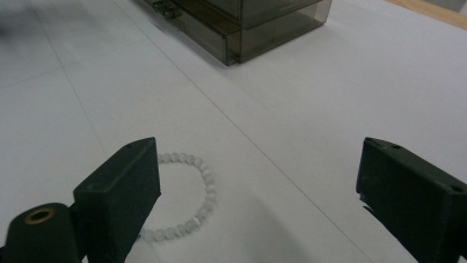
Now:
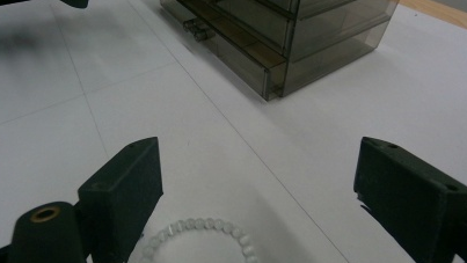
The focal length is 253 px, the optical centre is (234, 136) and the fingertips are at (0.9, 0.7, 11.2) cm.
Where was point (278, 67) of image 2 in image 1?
[234, 35]
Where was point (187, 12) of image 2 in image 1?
out of view
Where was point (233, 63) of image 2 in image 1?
[199, 37]
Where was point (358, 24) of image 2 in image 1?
out of view
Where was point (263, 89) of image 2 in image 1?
[223, 55]
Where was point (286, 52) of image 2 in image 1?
[239, 20]
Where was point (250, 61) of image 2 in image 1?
[211, 32]
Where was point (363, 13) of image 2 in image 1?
out of view
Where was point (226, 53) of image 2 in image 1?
[192, 30]
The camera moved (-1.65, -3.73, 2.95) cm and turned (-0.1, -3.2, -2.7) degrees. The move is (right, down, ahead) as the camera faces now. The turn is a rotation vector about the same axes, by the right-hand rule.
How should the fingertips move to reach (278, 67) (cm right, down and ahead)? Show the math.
Same point in image 1: (234, 35)
Lens distortion: small
Without the rotation = (234, 35) rotated by (0.1, 3.2, 2.7) degrees = (253, 35)
Disparity in y = 35 − 67 = -32 px
Pixels from centre = 35 − 136 = -101 px
Depth = (focal length × move down − pixels from centre × move ahead) / disparity = (253 × (-3.73) − (-101) × 2.95) / (-32) = (-943.69 − (-297.95)) / (-32) = -645.74 / (-32) = 20.2 cm
Right of the camera = (x − centre x) × depth / focal length = (278 − 234) × 20.2 / 253 = 3.5 cm
Down from the camera = (y − centre y) × depth / focal length = (67 − 136) × 20.2 / 253 = -5.5 cm
From the fingertips = (right, down, depth) − fingertips = (3.5, -5.5, 20.2) − (0.9, 0.7, 11.2) = (2.6, -6.2, 9.0) cm
Is that point where the fingertips would close? no
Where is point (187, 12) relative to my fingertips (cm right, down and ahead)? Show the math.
Same point in image 1: out of view, so can't triangulate
Depth by eye ≈ 28.3 cm
Right of the camera ≈ -5.4 cm
Down from the camera ≈ -14.0 cm
From the fingertips = (right, down, depth) − fingertips = (-5.4, -14.0, 28.3) − (0.9, 0.7, 11.2) = (-6.3, -14.7, 17.1) cm
Is that point where the fingertips would close? no
